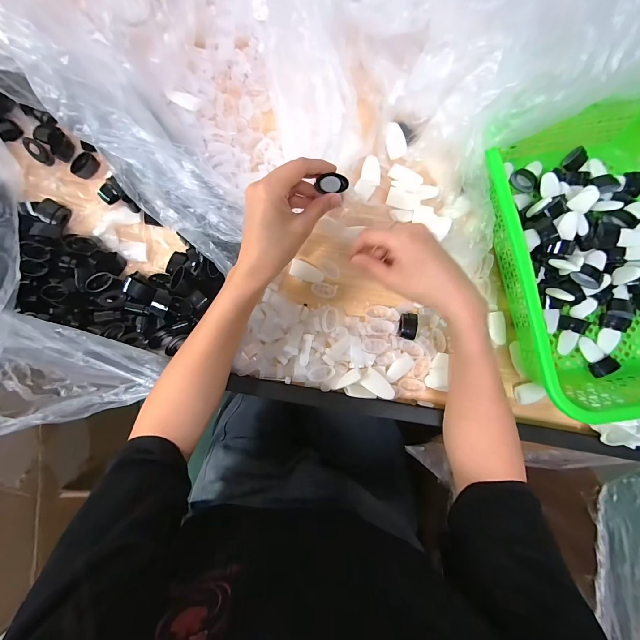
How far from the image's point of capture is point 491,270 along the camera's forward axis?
1.429ft

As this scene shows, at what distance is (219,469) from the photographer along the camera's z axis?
1.503 ft

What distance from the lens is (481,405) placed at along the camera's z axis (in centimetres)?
32.4

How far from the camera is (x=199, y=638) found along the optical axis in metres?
0.205

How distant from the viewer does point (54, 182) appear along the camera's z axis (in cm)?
38.5

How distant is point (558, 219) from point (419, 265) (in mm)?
238

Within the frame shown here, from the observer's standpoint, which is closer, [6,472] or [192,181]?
[192,181]

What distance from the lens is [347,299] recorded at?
1.350 feet

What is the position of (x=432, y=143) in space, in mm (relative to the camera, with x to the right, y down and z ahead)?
(139, -220, 388)

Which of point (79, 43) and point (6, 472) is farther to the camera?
point (6, 472)

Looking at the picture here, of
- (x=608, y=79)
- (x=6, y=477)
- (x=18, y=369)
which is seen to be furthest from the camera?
(x=6, y=477)

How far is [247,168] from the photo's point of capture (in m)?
0.401

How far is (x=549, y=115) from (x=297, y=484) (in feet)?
1.637

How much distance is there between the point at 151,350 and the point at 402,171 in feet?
1.291

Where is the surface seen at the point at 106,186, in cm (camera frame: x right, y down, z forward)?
(-27.6, -17.2, 38.2)

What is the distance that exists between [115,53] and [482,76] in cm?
38.0

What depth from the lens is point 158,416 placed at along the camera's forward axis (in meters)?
0.313

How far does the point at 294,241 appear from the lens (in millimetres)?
297

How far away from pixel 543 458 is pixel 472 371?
0.288m

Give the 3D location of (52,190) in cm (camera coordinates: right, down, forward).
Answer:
(-35.0, -17.0, 38.4)

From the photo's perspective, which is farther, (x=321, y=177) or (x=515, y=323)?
(x=515, y=323)

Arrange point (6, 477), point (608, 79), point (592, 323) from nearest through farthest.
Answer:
point (608, 79) → point (592, 323) → point (6, 477)

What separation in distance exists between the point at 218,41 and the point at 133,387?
0.467m
